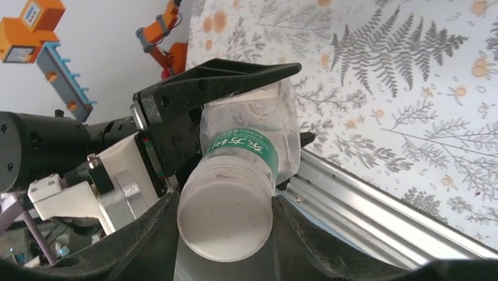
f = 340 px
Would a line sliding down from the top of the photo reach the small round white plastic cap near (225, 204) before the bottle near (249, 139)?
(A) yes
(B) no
B
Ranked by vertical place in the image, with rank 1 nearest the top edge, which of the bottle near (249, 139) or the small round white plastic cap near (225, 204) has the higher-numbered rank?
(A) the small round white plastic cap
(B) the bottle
A
